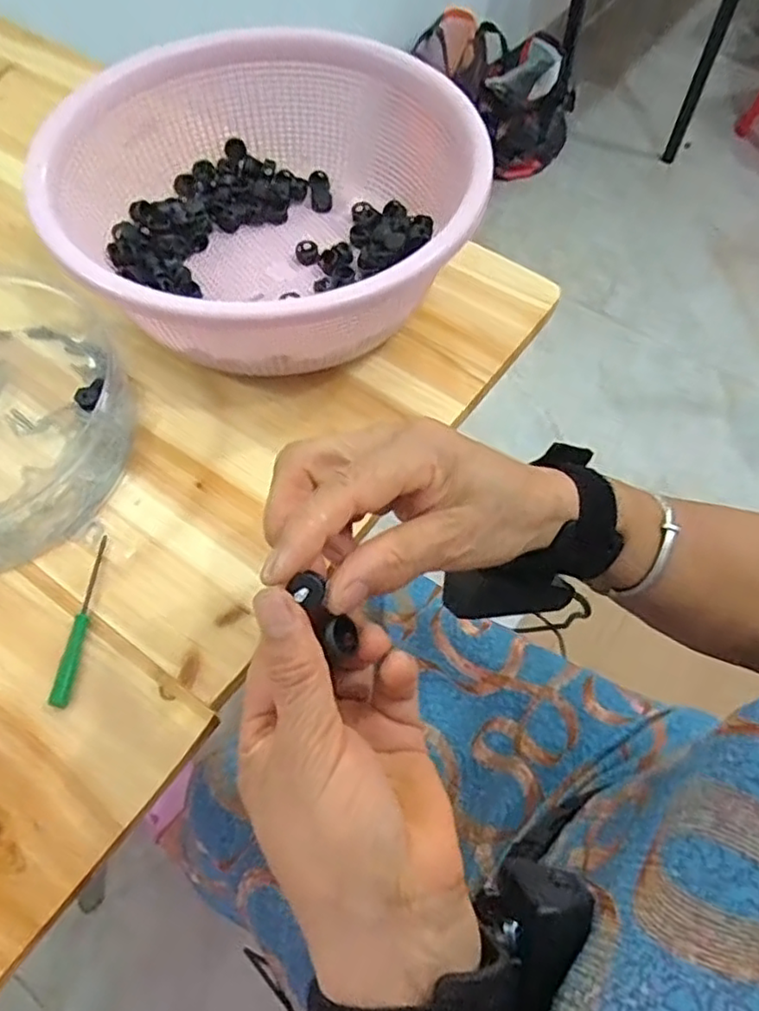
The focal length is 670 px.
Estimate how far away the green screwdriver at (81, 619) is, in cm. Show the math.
Opposite edges: (107, 536), (52, 707)
Actual size parallel to the image plane ≈ 10.0 cm
Size in pixels = √((107 - 52)² + (707 - 536)²) = 180 px
Distance from the camera = focal length · actual size / size in pixels = 670 · 10.0 / 180 = 37.2 cm
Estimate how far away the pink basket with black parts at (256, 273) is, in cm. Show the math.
Opposite edges: (23, 191), (491, 191)
Actual size parallel to the image plane ≈ 32.3 cm
Size in pixels = 491 - 23 = 468 px
Distance from the camera = focal length · actual size / size in pixels = 670 · 32.3 / 468 = 46.2 cm
